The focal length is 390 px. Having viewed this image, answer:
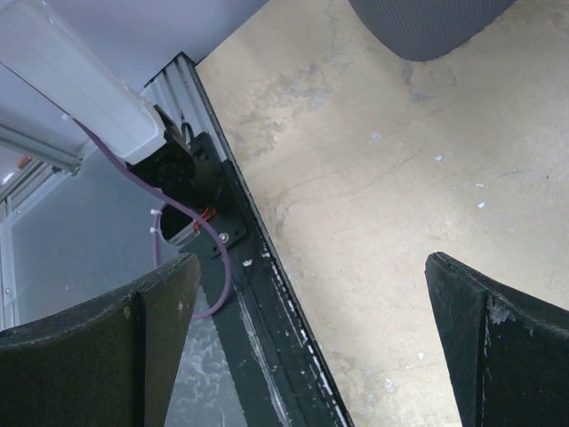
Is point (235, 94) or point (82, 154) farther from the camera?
point (82, 154)

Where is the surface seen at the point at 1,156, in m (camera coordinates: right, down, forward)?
(-0.660, -0.134, 0.945)

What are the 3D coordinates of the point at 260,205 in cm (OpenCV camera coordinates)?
(-3.2, -1.1, 52.7)

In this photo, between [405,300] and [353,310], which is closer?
[405,300]

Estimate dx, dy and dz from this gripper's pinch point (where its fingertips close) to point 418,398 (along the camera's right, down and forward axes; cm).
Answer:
(12.0, 16.3, 21.1)

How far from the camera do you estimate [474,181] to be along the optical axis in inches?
15.30

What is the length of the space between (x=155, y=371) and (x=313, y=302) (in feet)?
1.14

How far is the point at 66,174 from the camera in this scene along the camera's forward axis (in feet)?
2.58

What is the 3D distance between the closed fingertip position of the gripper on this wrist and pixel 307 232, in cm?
32.9

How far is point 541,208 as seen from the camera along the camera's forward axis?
34.9cm

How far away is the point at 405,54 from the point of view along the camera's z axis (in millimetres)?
460

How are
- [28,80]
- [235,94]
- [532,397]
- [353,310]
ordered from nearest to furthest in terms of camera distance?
[532,397] → [28,80] → [353,310] → [235,94]

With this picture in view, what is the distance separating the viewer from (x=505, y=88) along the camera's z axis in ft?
1.31

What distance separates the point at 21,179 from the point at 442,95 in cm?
96.4

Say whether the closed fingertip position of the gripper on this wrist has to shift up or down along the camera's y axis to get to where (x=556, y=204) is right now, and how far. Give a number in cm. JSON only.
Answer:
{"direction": "up", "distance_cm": 2.7}

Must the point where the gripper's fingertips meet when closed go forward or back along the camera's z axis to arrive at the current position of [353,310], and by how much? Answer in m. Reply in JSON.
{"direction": "forward", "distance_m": 0.270}

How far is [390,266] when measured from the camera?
41.0 cm

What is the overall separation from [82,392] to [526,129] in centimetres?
43.2

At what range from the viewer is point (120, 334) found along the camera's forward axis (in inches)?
3.67

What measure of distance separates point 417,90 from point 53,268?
0.68 metres

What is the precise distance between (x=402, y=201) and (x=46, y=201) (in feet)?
2.33

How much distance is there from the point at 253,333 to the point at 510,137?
1.195 feet

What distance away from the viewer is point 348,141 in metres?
0.48

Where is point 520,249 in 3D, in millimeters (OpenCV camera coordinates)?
(227, 35, 349)

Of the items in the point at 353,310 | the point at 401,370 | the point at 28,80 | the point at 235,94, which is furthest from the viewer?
the point at 235,94

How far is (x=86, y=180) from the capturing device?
2.442 feet

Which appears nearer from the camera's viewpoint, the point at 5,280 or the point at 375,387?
the point at 375,387
